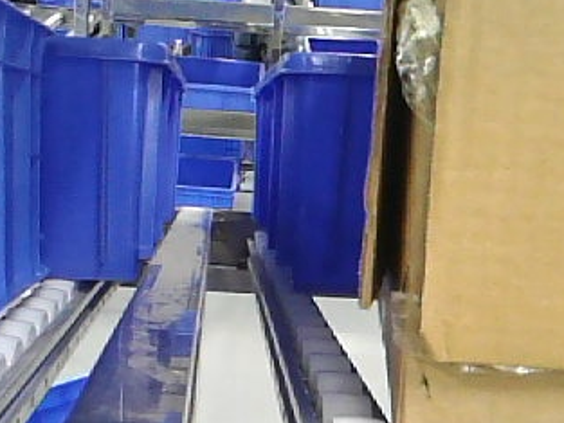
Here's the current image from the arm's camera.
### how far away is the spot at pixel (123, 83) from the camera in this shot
About 61.0 centimetres

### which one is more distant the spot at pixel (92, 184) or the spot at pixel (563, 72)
The spot at pixel (92, 184)

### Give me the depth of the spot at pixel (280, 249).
About 65.3 centimetres

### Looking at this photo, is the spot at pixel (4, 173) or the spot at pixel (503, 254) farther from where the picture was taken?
The spot at pixel (4, 173)

